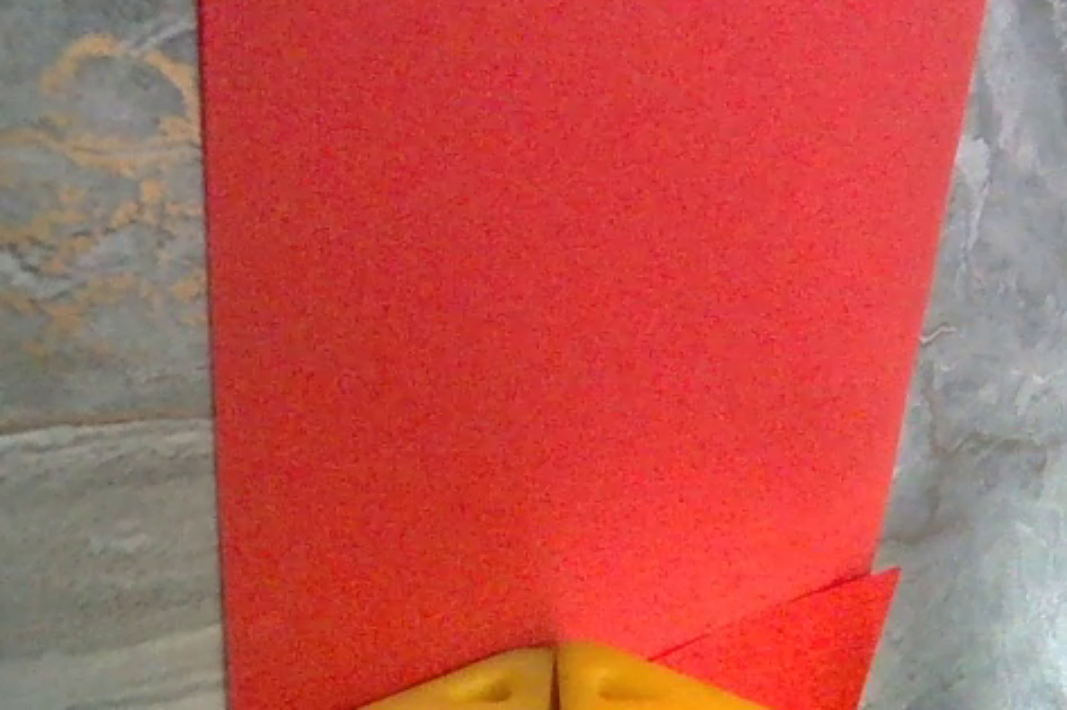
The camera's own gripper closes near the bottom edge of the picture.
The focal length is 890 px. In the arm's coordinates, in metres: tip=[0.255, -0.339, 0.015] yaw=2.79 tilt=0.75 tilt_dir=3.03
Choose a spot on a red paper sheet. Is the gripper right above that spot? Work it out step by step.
Red paper sheet: at (580, 104)
Going straight down, the gripper lands at: (538, 686)
Error right in the picture: about 0.004 m
Error up in the picture: about 0.059 m
Picture right, in the arm's axes = (cos(yaw), sin(yaw)) = (cos(2.79), sin(2.79)) = (-0.939, 0.344)
Picture up, in the arm's axes = (-sin(yaw), cos(yaw)) = (-0.344, -0.939)
Move = error right * picture right + error up * picture up = 0.004 * (-0.939, 0.344) + 0.059 * (-0.344, -0.939) = (-0.024, -0.054) m
Target = tip + move = (0.255, -0.339) + (-0.024, -0.054) = (0.231, -0.393) m
Distance to move = sqrt((-0.024)^2 + (-0.054)^2) = 0.059 m
Lined up (within 0.02 m)? 0.059 >= 0.02, so no
